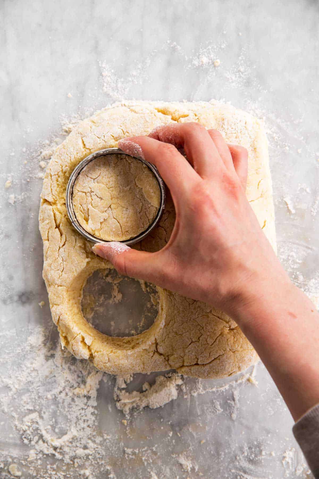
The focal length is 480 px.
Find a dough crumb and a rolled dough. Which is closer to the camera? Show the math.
Dough crumb: at (148, 394), depth ≈ 37.7 cm
Rolled dough: at (177, 313), depth ≈ 33.9 cm
Depths: 33.9 < 37.7
Answer: rolled dough
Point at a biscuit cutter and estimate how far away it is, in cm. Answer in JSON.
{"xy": [77, 174], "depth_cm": 33.3}
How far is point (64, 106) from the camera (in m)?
0.39
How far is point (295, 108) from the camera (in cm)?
39.4
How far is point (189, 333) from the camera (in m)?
0.34
